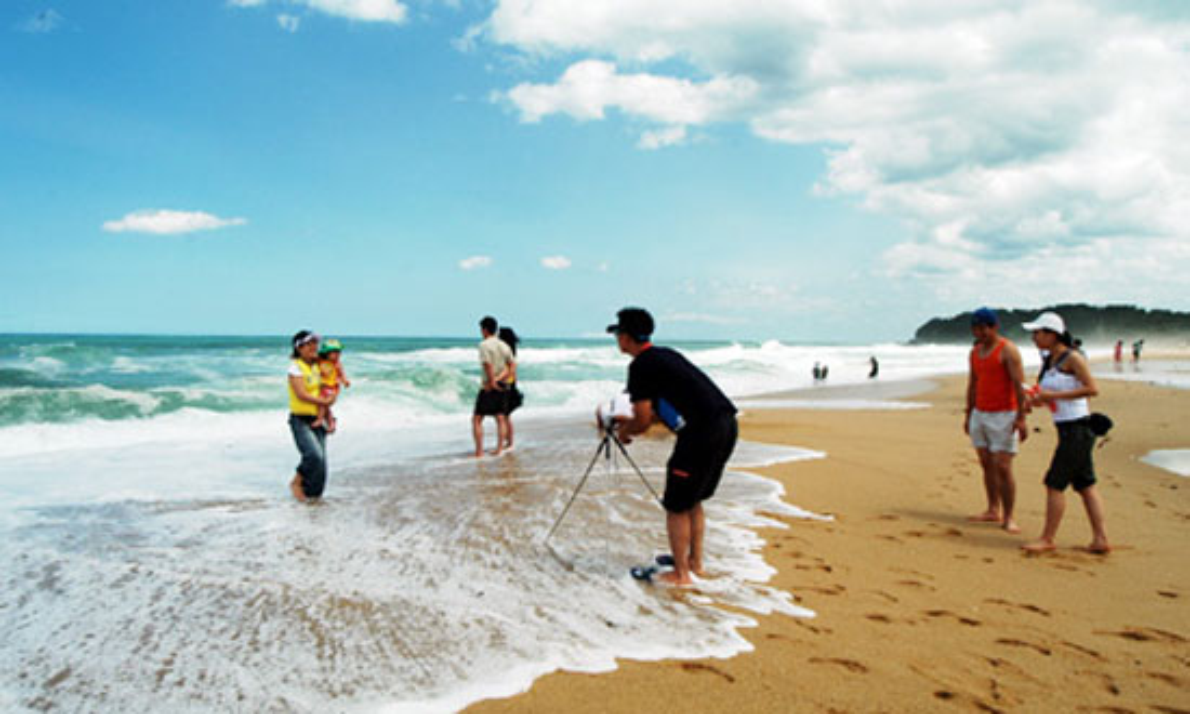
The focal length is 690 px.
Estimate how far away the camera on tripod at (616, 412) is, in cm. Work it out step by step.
Opposite edges: (595, 418), (632, 403)
True size ≈ 24.3 cm
Size in the image = √((632 − 595)² + (418 − 403)²) = 40 px
Distance = focal length × true size / size in the image = 690 × 24.3 / 40 = 419.2 cm
